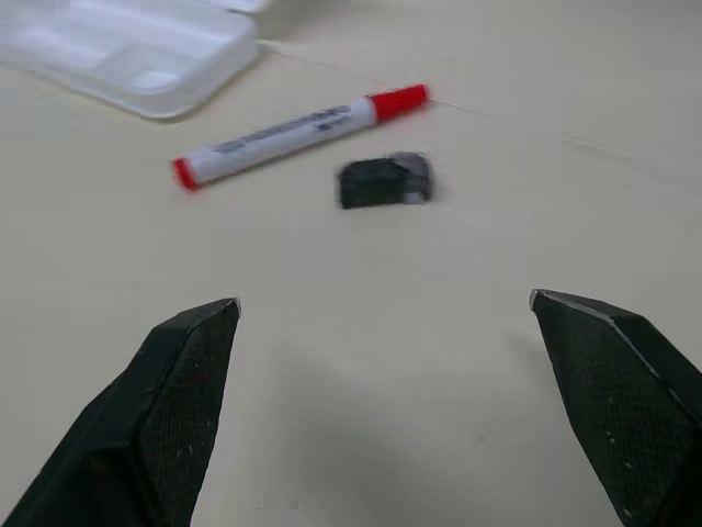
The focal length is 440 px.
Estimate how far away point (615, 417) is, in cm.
7.1
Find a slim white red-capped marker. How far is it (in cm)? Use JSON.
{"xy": [208, 164], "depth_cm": 19.3}
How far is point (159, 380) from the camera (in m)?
0.063
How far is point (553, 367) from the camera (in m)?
0.095
